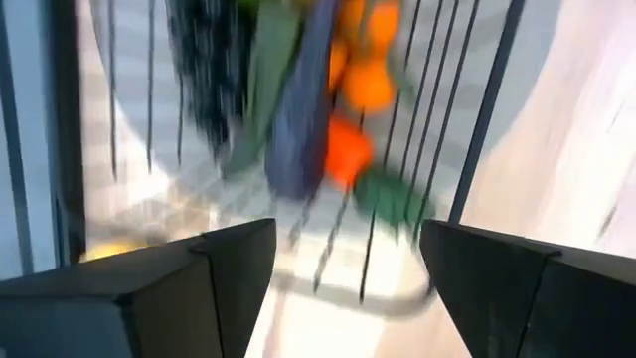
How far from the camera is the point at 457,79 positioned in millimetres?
223

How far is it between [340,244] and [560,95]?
0.621 feet

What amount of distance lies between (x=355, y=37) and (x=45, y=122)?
290 mm

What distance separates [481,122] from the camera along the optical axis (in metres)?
0.22

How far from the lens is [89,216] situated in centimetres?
32.5

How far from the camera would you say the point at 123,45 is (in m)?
0.28

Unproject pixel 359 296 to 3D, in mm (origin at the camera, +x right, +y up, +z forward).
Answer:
(33, -98, 275)

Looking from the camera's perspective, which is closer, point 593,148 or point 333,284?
point 593,148

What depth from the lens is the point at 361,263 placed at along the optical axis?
270mm

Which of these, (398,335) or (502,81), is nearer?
(502,81)

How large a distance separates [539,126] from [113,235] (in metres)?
0.38

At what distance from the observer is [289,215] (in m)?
0.28

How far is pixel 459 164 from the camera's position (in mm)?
231

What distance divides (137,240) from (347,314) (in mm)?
215

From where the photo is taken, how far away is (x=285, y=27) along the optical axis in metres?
0.19

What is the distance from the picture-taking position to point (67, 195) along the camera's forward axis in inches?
12.38

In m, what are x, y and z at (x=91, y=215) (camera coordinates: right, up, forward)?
(-0.234, -0.033, 0.325)

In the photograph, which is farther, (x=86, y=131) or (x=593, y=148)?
(x=86, y=131)

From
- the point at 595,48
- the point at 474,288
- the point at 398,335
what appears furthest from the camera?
the point at 398,335

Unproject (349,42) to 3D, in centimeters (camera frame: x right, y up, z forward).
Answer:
(2.0, 9.9, 22.6)

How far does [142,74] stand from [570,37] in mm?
325

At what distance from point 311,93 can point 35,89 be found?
0.27 m

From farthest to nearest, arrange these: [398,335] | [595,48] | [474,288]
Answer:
[398,335] > [595,48] > [474,288]
